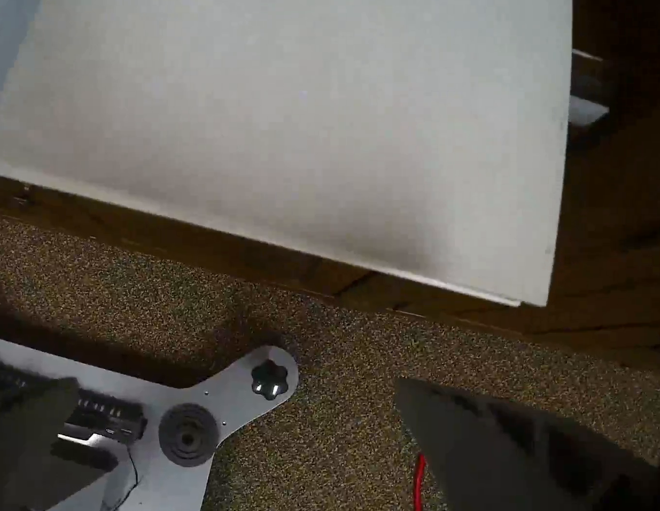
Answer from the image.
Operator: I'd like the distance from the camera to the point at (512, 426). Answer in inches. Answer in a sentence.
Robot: From the viewpoint of this photo, the point at (512, 426) is 3.6 inches away.
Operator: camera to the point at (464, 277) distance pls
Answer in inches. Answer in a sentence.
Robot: The point at (464, 277) appears at a camera distance of 5.0 inches.
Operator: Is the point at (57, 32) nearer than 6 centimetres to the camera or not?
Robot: No.
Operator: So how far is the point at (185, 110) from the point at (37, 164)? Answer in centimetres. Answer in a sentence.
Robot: distance from the point at (185, 110) to the point at (37, 164) is roughly 4.3 centimetres
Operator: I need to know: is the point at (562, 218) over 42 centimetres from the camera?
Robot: No.
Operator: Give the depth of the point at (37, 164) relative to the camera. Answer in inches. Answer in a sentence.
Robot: In camera coordinates, the point at (37, 164) has a depth of 4.5 inches.
